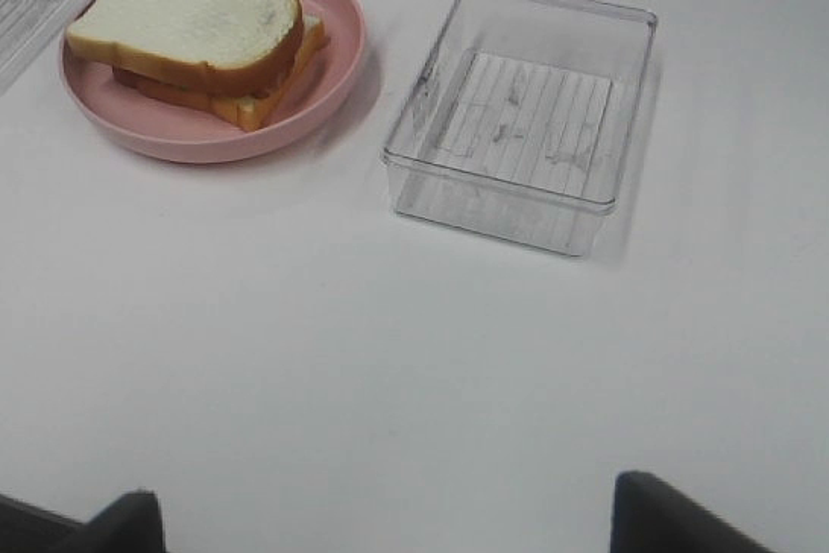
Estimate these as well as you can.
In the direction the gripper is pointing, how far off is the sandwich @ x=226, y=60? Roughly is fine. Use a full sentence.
Along the gripper's pointing direction, the sandwich @ x=226, y=60 lies ahead of the fingertips by 40cm.
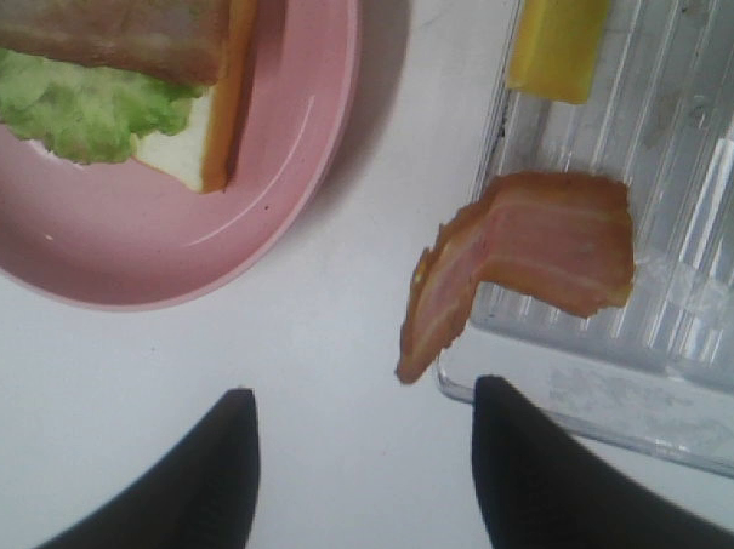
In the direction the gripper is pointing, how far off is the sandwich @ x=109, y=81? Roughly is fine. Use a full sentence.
Along the gripper's pointing direction, the sandwich @ x=109, y=81 lies ahead of the fingertips by 14cm.
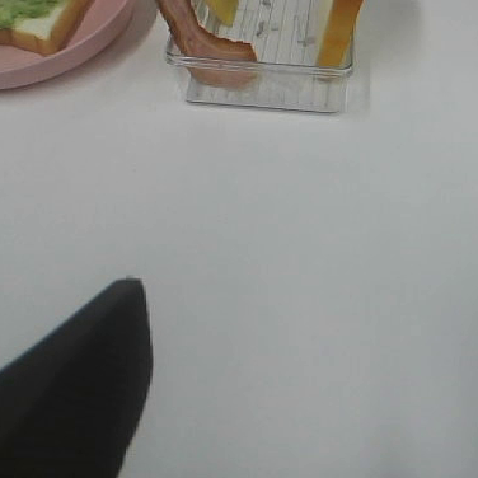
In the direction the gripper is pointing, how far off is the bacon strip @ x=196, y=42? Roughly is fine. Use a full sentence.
Along the gripper's pointing direction, the bacon strip @ x=196, y=42 lies ahead of the fingertips by 36cm.
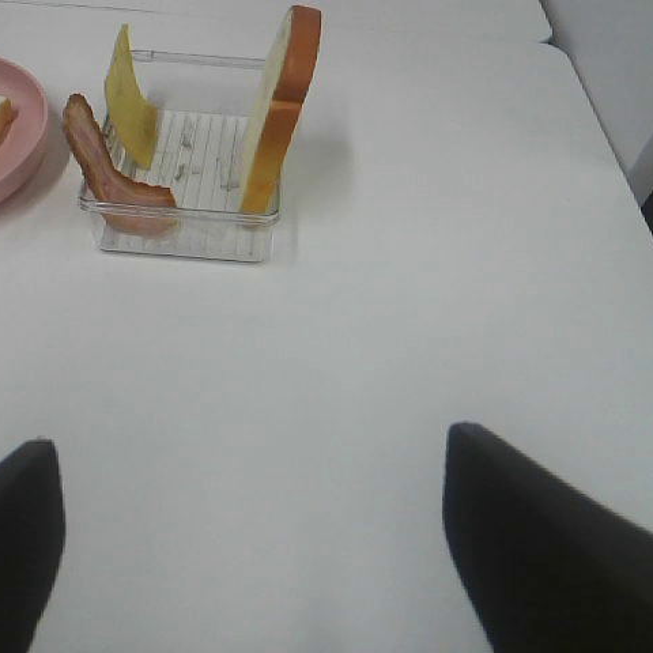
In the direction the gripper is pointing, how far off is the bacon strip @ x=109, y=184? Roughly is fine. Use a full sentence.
Along the gripper's pointing direction, the bacon strip @ x=109, y=184 lies ahead of the fingertips by 36cm.
